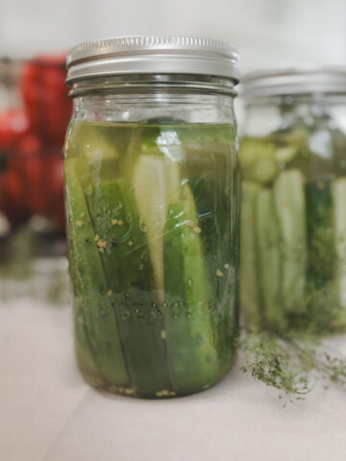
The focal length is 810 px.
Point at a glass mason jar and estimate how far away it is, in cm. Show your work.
Location: (154, 213)
Opposite edges: (151, 37), (154, 395)
Size in pixels = √((154 - 151)² + (395 - 37)²) = 358 px
True size ≈ 17.9 cm
Distance = focal length · true size / size in pixels = 810 · 17.9 / 358 = 40.5 cm
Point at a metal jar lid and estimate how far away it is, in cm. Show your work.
Location: (153, 58)
Opposite edges: (66, 58), (235, 56)
Size in pixels = √((235 - 66)² + (58 - 56)²) = 169 px
True size ≈ 8.1 cm
Distance = focal length · true size / size in pixels = 810 · 8.1 / 169 = 38.8 cm
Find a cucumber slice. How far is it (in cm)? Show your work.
Location: (90, 288)
Opposite edges: (67, 163), (110, 382)
Size in pixels = √((110 - 67)² + (382 - 163)²) = 223 px
True size ≈ 11.5 cm
Distance = focal length · true size / size in pixels = 810 · 11.5 / 223 = 41.8 cm
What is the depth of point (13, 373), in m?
0.446
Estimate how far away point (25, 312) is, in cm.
53.9
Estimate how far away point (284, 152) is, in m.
0.478
